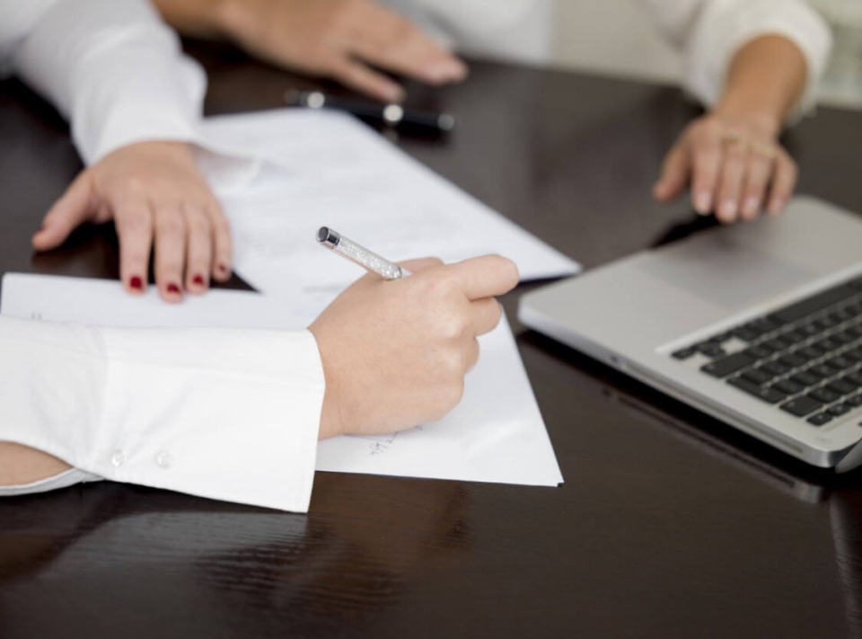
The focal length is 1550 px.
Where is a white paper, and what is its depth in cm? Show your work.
Position in the image: (351, 203)
Opposite edges: (214, 184), (577, 265)
Size in the image = sqrt((577 - 214)**2 + (265 - 184)**2) = 372 px
Real size ~ 24.3 cm
Depth = focal length * real size / size in the image = 1550 * 24.3 / 372 = 101.2 cm
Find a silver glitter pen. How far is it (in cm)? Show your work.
Position in the image: (359, 254)
Opposite edges: (317, 232), (406, 276)
Size in the image = sqrt((406 - 317)**2 + (276 - 232)**2) = 99 px
Real size ~ 4.8 cm
Depth = focal length * real size / size in the image = 1550 * 4.8 / 99 = 75.2 cm
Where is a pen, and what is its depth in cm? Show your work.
Position in the image: (373, 110)
Opposite edges: (285, 94), (453, 125)
Size in the image = sqrt((453 - 285)**2 + (125 - 94)**2) = 171 px
Real size ~ 13.1 cm
Depth = focal length * real size / size in the image = 1550 * 13.1 / 171 = 118.7 cm
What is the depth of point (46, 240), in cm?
91.0
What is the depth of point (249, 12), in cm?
130.1
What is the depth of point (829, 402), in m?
0.799
